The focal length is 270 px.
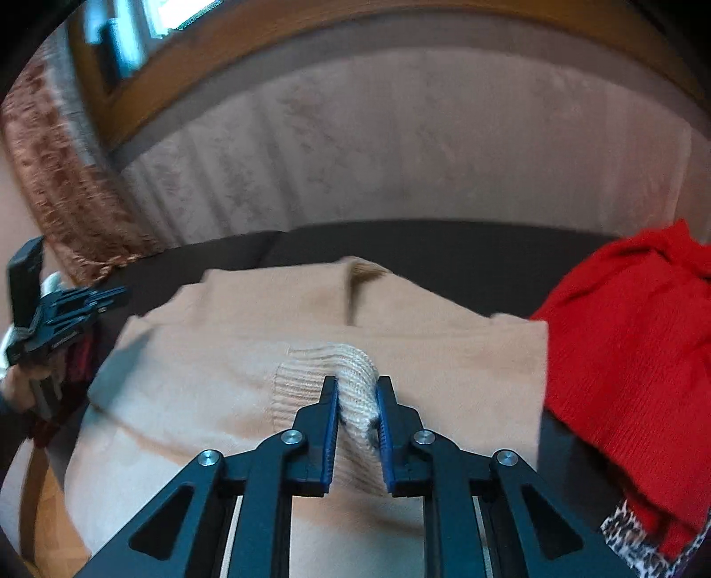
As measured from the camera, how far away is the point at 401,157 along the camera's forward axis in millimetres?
336

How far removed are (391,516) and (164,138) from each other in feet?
2.036

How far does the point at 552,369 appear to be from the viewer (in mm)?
156

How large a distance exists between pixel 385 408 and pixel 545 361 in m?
0.135

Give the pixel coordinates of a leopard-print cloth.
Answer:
(631, 538)

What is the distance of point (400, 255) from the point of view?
0.963 ft

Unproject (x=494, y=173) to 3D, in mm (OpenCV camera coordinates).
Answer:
(193, -189, 315)

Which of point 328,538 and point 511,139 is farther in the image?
point 511,139

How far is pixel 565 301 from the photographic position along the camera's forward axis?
18.5 centimetres

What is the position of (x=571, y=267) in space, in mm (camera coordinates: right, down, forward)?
(231, -44, 226)

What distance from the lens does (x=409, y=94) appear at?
26.7cm

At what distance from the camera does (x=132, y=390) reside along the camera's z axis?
0.670ft

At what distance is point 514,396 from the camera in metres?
0.149

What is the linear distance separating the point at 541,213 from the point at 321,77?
0.369 meters

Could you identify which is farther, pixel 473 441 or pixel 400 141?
pixel 400 141

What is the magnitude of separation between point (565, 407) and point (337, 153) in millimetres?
399

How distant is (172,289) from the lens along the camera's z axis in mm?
370

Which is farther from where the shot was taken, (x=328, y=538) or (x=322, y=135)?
(x=322, y=135)

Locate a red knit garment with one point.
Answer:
[631,356]
